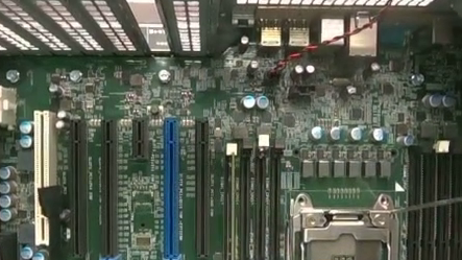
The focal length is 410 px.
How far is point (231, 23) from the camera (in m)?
0.255
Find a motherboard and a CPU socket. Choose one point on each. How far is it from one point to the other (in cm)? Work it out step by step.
Motherboard: at (235, 174), depth ≈ 27.2 cm
CPU socket: at (344, 250), depth ≈ 27.5 cm
Offset across the image ≈ 8.9 cm
Depth offset = 27.5 - 27.2 = 0.3 cm
Total distance = sqrt(offset across the image^2 + depth offset^2) = sqrt(8.9^2 + 0.3^2) = 8.9 cm
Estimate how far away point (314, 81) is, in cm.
27.4
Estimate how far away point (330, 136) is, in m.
0.270
